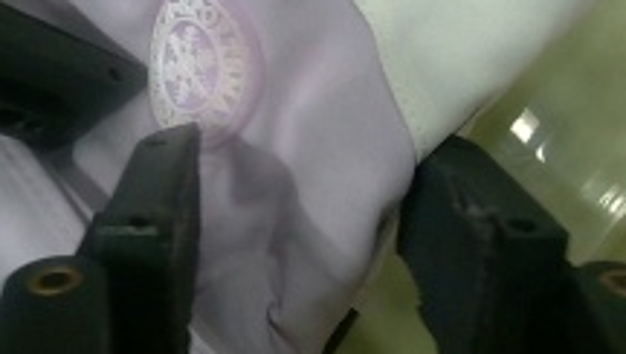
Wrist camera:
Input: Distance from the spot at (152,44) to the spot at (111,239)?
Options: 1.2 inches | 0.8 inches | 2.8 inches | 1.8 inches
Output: 1.8 inches
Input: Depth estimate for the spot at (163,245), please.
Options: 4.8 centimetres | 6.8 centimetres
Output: 6.8 centimetres
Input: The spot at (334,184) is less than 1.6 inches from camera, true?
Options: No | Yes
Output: No
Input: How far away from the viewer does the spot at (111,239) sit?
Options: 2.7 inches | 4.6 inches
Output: 2.7 inches
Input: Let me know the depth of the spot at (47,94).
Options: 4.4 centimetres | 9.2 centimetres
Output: 9.2 centimetres
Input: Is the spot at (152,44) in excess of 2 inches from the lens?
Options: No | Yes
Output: Yes
